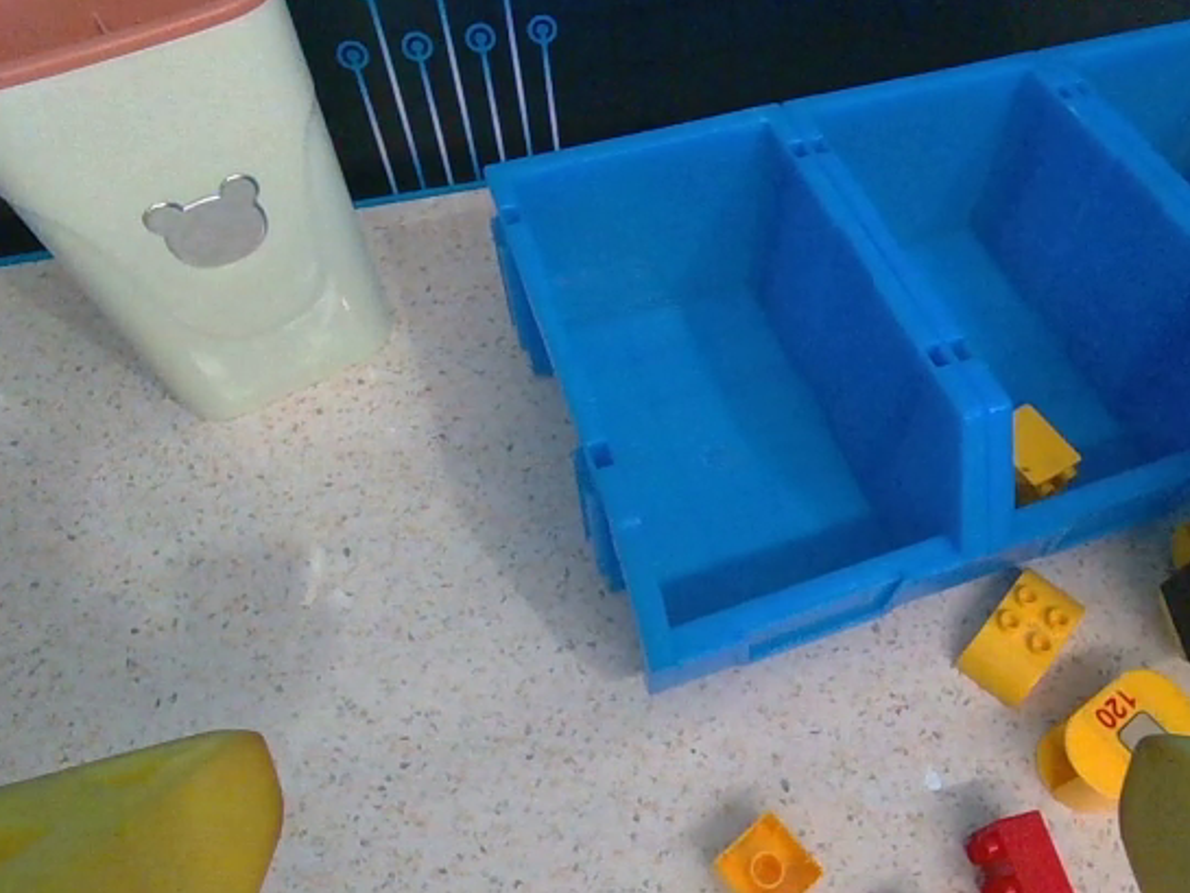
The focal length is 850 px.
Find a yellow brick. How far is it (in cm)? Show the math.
Pixel: (1018, 634)
Endpoints: (983, 689), (1058, 590)
Apparent size = sqrt((1058 - 983)^2 + (689 - 590)^2) = 124 px
Physical size: about 5.8 cm
Distance = focal length * physical size / apparent size = 850 * 5.8 / 124 = 39.8 cm
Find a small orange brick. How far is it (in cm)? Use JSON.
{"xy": [767, 870], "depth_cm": 32.8}
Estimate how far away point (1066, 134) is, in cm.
44.3
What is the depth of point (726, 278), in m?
0.492
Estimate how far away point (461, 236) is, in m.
0.529
